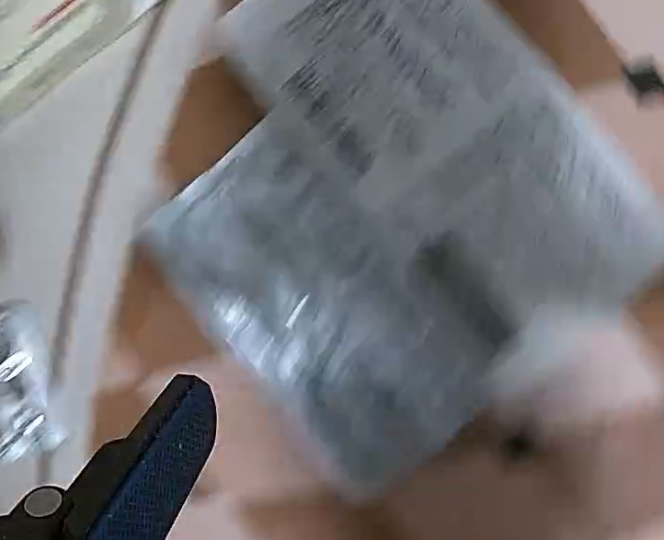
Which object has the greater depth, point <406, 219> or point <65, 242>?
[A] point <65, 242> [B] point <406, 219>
A
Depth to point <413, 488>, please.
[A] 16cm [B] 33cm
A
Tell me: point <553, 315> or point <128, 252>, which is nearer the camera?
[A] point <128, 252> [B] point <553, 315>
B
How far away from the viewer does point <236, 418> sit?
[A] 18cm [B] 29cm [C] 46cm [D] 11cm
A
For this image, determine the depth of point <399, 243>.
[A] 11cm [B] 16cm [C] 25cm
B
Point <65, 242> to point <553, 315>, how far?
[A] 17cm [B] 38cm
A
